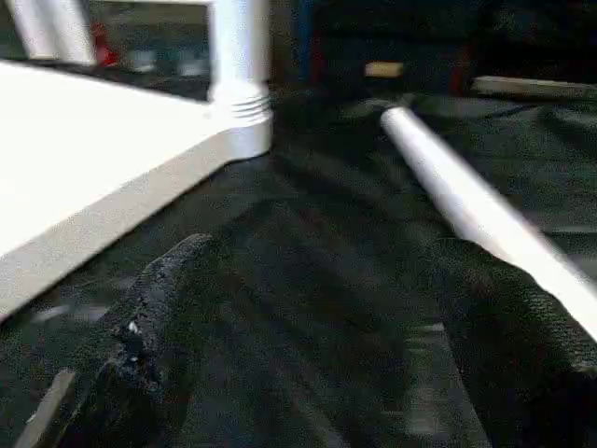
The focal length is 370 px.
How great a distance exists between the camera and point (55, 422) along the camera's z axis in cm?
5.2

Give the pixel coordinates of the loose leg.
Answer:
(484, 214)

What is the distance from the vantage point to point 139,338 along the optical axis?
0.217 feet

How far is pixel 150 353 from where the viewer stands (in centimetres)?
6.7

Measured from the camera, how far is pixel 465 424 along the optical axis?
0.152 metres

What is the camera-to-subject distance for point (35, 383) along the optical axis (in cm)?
16.4
